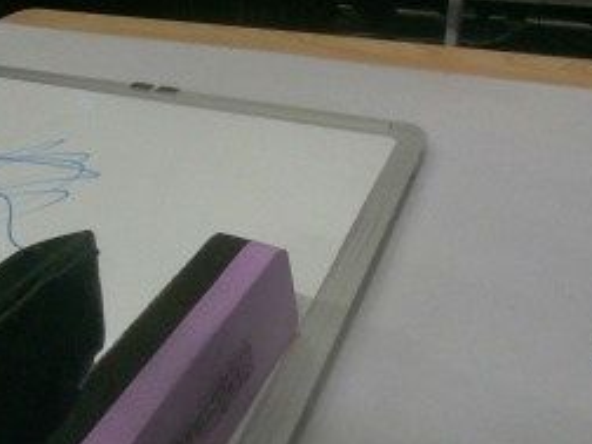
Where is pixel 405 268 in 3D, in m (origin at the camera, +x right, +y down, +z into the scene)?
(0.053, 0.023, 0.247)

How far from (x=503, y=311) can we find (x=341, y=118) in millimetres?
171

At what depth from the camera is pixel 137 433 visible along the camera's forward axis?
0.448 ft

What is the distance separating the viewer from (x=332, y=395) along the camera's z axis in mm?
201

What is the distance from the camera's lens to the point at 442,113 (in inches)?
13.76

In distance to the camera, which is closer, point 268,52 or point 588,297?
point 588,297

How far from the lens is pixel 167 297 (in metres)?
0.173

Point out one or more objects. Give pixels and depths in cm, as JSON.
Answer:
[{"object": "purple eraser", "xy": [203, 374], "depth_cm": 16.0}]

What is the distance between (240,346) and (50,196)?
0.191 m

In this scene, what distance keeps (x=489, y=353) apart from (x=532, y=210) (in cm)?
9.9

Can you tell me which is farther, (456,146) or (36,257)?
(456,146)

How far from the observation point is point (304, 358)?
208 millimetres

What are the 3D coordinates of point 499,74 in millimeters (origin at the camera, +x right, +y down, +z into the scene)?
(173, -126, 433)

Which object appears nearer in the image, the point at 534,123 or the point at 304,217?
the point at 304,217

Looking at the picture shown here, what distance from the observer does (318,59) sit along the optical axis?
0.429m

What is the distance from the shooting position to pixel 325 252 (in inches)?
10.01

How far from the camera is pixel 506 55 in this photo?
1.499 ft

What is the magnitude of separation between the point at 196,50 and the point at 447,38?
4.568 feet
